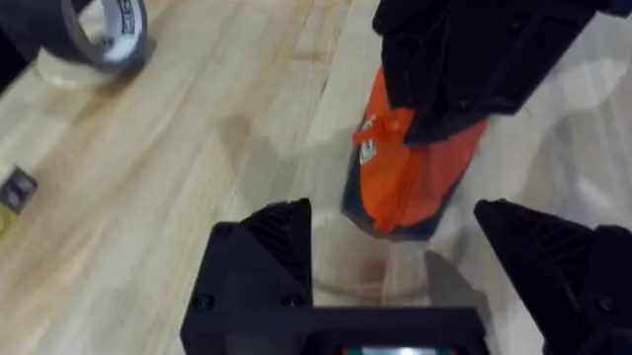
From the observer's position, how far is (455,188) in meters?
0.31

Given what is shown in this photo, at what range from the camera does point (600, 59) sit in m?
0.41

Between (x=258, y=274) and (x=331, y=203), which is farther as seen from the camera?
(x=331, y=203)

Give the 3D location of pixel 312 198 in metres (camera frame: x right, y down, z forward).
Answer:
(-0.001, 0.015, 0.310)

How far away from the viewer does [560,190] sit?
12.50 inches

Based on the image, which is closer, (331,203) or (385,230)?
(385,230)

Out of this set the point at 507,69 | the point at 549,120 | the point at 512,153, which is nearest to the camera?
the point at 507,69

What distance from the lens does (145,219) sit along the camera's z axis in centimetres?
29.8

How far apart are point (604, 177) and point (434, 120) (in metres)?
0.25

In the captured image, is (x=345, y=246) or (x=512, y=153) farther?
(x=512, y=153)

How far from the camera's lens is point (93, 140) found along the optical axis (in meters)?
0.34

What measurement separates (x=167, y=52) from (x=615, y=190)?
46.6 centimetres

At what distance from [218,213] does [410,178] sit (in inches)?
6.26

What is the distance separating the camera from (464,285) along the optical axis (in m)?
0.27

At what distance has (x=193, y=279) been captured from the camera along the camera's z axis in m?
0.27

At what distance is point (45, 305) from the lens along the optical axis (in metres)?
0.26

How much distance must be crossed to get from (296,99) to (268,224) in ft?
0.86

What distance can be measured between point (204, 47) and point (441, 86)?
320 mm

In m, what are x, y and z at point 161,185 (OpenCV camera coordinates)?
(-0.132, 0.004, 0.314)

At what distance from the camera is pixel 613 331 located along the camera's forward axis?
0.10 metres

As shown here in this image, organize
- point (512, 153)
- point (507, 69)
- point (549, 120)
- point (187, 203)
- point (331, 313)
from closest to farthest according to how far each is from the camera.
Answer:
point (331, 313)
point (507, 69)
point (187, 203)
point (512, 153)
point (549, 120)

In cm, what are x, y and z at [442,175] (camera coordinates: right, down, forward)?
(9.2, -0.4, 25.5)

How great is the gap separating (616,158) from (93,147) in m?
0.49
